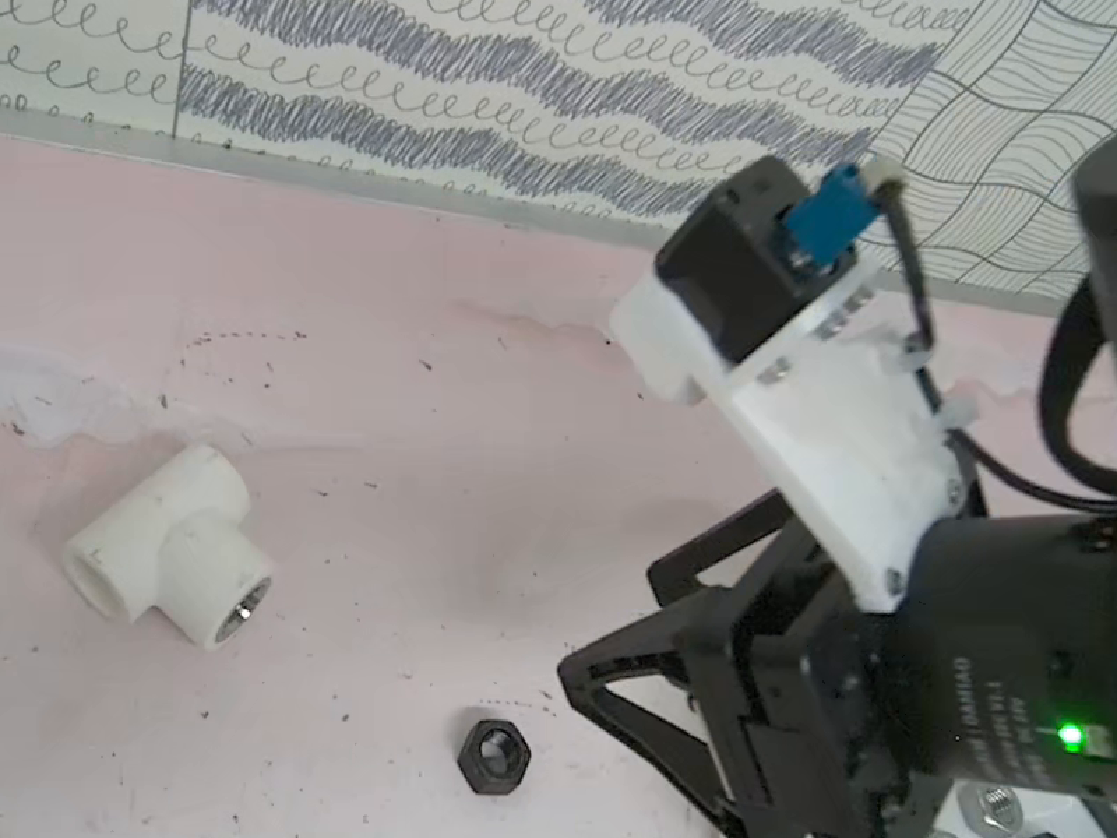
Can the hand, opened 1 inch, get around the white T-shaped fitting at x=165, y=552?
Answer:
No.
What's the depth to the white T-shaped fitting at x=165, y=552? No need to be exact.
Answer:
That's 13 inches.
